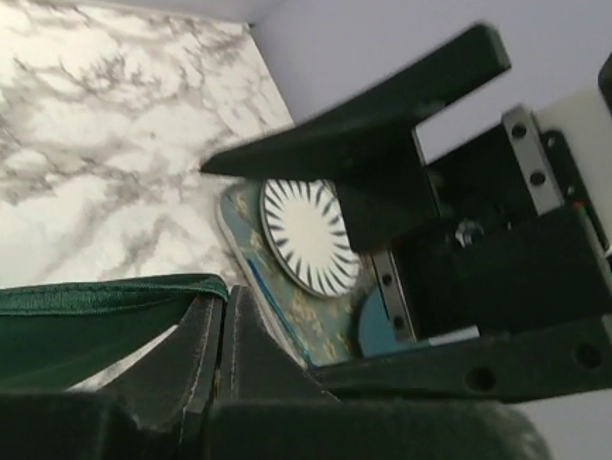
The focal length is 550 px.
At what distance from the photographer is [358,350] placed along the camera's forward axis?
2.619 ft

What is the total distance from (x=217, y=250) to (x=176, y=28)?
337mm

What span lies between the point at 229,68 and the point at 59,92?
0.322 meters

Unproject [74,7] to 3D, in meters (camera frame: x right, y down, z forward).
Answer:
(-0.275, -0.264, 0.626)

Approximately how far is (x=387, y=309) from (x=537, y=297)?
0.236 ft

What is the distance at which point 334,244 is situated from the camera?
840 mm

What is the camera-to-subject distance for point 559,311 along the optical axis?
0.643ft

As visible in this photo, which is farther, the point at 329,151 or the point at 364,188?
the point at 364,188

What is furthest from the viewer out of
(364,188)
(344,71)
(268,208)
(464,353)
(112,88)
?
(344,71)

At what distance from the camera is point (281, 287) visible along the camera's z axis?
71.6 cm

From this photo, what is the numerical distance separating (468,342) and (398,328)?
2.43 inches

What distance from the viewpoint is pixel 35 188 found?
0.498m

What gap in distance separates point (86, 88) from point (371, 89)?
47.1cm

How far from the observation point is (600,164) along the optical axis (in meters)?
0.204

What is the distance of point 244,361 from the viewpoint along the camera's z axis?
91 millimetres

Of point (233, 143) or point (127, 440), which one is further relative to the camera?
point (233, 143)

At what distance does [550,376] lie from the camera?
17.9 centimetres

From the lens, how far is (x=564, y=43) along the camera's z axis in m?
0.751

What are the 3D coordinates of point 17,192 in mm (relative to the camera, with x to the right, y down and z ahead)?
(-265, -34, 483)

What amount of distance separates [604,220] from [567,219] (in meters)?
0.019

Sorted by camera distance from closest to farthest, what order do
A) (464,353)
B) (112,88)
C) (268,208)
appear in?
1. (464,353)
2. (112,88)
3. (268,208)

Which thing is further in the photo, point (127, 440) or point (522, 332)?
point (522, 332)

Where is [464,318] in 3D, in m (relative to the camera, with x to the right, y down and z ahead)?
(0.066, 0.037, 0.240)
